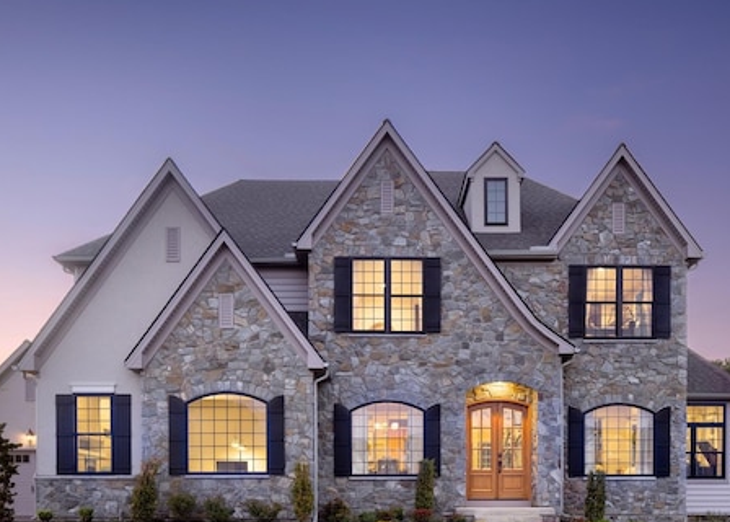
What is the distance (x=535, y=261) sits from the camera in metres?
18.4

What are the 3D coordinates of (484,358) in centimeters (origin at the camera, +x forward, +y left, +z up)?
(1711, -289, -235)

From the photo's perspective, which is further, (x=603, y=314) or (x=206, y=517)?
(x=603, y=314)

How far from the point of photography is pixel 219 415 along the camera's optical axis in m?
16.2

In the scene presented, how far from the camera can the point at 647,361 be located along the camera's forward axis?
18.2 meters

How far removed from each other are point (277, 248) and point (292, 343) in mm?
3608

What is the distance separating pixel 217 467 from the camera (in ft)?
52.5

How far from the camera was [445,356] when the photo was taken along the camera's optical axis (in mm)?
17137

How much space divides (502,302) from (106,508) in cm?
1043

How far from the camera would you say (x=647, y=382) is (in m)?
18.1

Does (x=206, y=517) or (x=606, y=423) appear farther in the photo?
(x=606, y=423)

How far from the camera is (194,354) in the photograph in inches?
638

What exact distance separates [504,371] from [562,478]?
3063 mm

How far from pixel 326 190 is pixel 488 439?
30.4 ft

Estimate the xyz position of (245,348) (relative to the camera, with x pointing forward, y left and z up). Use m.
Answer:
(16.18, 2.76, -2.01)

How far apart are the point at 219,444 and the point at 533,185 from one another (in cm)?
1212

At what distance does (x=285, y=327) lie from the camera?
634 inches

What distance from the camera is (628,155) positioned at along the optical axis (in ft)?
59.8

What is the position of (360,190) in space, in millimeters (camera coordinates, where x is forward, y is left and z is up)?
(17418, 104, 1717)

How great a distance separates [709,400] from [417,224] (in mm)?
9286
